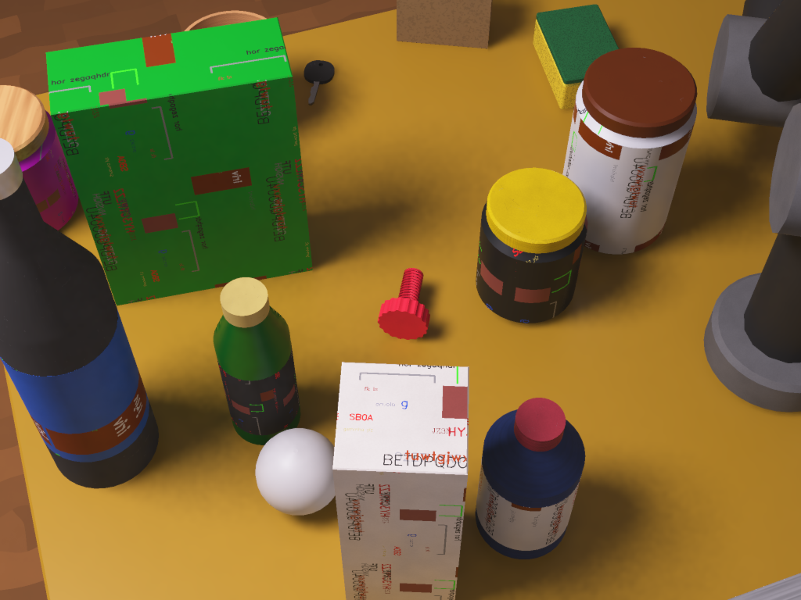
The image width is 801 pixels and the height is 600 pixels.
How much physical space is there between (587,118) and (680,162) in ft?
0.28

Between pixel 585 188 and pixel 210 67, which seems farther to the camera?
pixel 585 188

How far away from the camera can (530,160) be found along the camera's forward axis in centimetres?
99.7

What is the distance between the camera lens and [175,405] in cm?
85.6

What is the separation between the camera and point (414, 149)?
3.295 ft

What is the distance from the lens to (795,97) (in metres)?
0.88

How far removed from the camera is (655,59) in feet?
2.80

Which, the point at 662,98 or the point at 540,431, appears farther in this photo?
the point at 662,98

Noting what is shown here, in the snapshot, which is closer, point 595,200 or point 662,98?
point 662,98

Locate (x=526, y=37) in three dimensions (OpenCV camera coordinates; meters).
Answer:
(0.118, -0.247, 1.087)

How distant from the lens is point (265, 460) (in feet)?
2.54

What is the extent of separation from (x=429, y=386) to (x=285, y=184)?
0.837ft

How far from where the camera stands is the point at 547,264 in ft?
2.73

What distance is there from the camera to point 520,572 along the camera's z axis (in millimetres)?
781

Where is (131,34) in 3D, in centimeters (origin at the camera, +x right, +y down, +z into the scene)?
(-48.1, -47.4, 207.0)

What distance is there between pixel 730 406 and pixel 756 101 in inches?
9.35

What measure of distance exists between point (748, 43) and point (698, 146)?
136 millimetres
